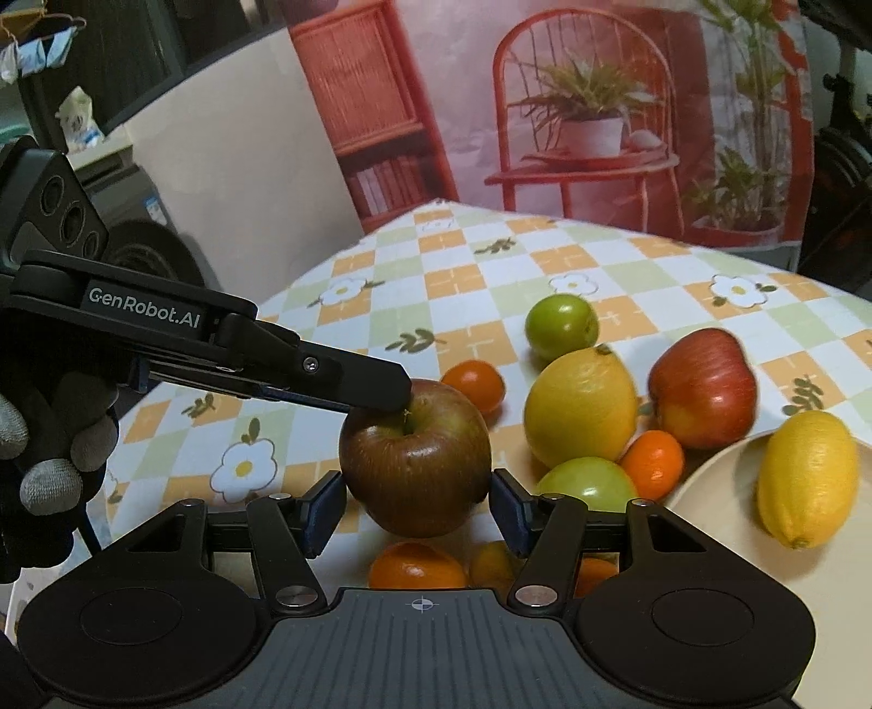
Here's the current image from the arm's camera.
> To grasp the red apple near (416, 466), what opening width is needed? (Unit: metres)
0.051 m
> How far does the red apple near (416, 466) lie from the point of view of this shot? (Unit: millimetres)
Approximately 125 mm.
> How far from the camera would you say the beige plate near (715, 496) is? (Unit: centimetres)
About 14.3 cm from the camera.
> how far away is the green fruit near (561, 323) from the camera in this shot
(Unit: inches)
About 9.3 in.
